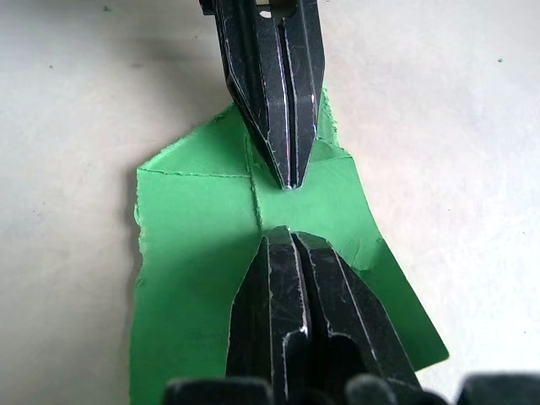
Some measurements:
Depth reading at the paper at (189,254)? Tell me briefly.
3.9 inches, roughly.
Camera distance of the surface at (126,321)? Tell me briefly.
Looks like 3.5 inches.
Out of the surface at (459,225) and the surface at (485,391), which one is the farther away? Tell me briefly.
It's the surface at (459,225).
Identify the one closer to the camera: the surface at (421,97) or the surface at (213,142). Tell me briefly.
The nearer one is the surface at (213,142).
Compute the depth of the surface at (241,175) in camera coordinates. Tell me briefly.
Roughly 4.5 inches.
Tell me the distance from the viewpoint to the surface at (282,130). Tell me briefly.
I'd say 4.1 inches.
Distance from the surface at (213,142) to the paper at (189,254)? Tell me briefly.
The distance is about 1.6 inches.
